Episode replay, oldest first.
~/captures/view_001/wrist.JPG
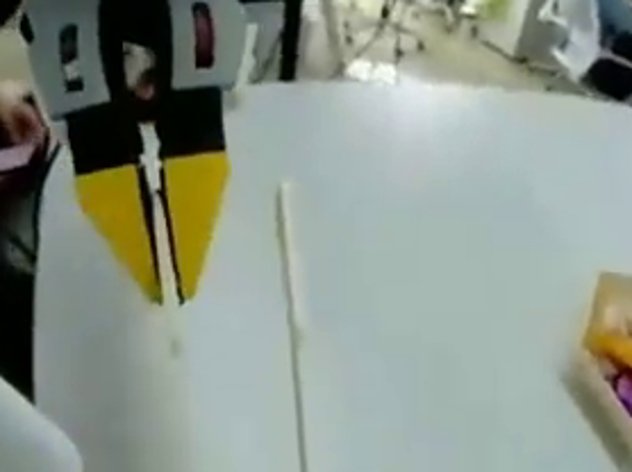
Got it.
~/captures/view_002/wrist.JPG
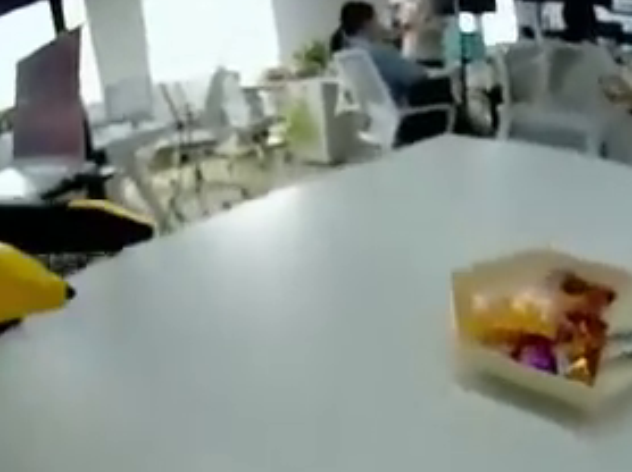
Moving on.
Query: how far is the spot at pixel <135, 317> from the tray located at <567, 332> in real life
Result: 16.0 inches
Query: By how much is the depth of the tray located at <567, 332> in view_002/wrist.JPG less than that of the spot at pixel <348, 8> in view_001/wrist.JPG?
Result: 128.5 inches
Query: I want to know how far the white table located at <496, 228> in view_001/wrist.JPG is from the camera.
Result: 18.3 inches
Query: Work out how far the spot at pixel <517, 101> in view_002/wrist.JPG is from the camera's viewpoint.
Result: 74.8 inches
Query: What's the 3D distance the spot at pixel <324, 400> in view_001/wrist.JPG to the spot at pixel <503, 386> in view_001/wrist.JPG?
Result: 5.4 inches
